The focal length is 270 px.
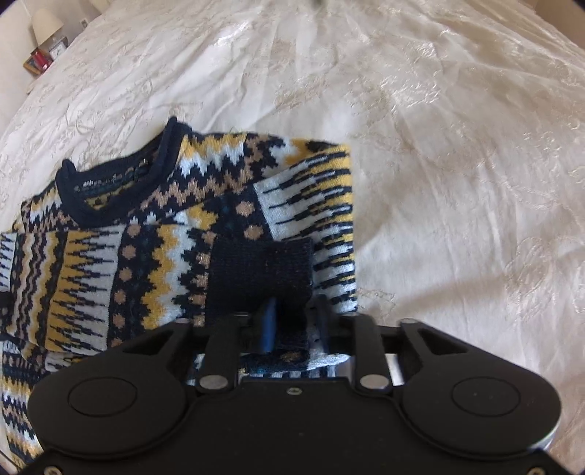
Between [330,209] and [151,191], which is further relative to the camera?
[151,191]

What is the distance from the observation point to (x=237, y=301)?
152mm

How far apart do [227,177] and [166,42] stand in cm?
38.0

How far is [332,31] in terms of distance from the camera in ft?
0.918

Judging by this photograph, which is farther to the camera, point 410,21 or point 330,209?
point 410,21

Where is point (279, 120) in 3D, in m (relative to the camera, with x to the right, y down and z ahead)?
(-0.014, -0.098, 0.209)

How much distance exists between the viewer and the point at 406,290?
14.8cm

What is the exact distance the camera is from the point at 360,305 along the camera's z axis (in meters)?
0.150

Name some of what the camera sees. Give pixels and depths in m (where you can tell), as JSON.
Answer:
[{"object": "nightstand", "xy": [38, 63]}, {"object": "sweater", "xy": [146, 255], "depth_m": 0.169}, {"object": "navy cuff", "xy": [259, 277], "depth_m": 0.155}]

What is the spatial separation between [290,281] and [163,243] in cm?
9.4

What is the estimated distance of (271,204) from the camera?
0.573 feet

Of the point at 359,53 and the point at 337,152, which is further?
the point at 359,53

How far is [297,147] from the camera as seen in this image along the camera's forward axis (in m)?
0.190

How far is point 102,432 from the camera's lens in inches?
1.27

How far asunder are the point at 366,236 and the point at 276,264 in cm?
5.7

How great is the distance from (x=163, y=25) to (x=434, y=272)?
65.3 cm

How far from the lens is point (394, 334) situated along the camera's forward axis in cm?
8.6

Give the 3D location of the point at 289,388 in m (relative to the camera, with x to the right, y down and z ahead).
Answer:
(-0.001, 0.034, 0.055)
